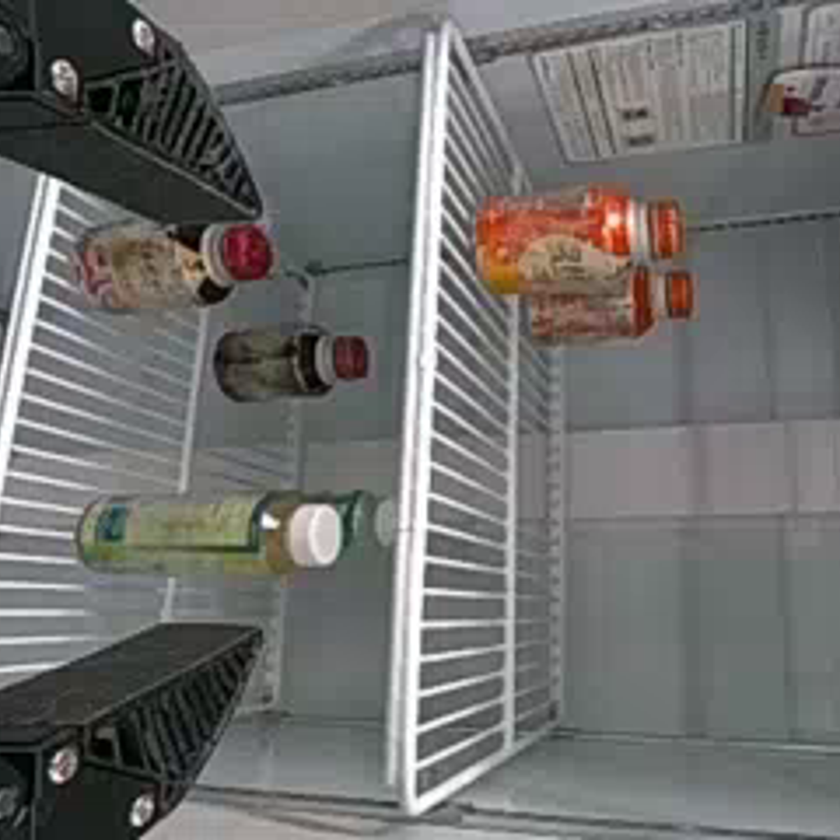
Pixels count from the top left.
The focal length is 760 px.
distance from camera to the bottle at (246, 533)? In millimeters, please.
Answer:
486 millimeters
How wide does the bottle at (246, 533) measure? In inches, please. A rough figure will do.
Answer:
2 inches
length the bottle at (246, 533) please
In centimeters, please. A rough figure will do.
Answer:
18 centimeters
